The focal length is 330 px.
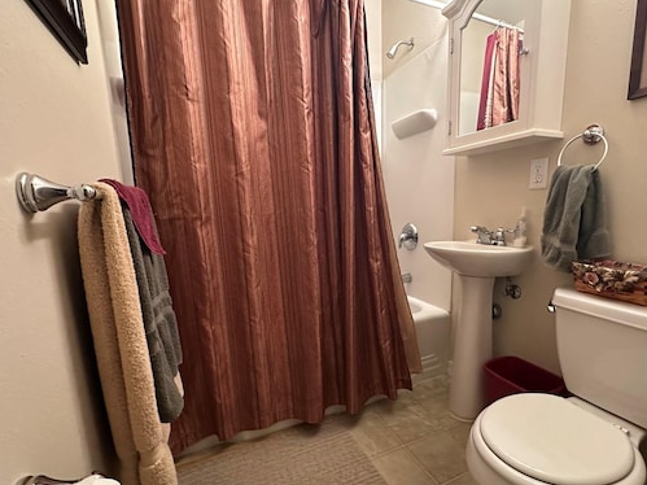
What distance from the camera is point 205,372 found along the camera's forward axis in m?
1.36

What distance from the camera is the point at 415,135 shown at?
6.76ft

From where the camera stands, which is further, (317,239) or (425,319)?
(425,319)

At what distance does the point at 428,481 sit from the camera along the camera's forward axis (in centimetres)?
118

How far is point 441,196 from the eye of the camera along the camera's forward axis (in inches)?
74.3

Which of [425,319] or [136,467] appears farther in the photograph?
[425,319]

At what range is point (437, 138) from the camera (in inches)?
74.3

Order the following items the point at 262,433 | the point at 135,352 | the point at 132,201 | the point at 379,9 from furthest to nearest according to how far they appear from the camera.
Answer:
the point at 379,9, the point at 262,433, the point at 132,201, the point at 135,352

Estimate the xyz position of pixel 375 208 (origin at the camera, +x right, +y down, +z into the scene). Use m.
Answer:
(0.25, -0.15, 1.53)

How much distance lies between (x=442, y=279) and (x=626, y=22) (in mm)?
1314

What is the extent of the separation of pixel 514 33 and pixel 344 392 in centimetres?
170

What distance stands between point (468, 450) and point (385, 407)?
86 cm

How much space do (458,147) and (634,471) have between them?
1.31 metres

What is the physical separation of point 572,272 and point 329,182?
987 mm

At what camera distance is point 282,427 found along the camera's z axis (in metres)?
1.54

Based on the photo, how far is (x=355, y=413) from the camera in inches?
60.4

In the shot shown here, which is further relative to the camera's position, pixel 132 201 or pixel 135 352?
pixel 132 201

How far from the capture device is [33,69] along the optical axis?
1.87 ft

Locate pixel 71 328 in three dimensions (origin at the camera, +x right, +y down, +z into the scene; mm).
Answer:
(-427, 151, 604)

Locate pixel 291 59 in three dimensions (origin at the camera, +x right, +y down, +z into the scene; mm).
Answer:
(-118, -718, 1389)

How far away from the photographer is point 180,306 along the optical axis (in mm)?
1328

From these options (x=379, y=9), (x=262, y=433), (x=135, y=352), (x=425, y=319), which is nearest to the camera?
(x=135, y=352)

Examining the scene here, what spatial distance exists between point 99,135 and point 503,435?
138 cm
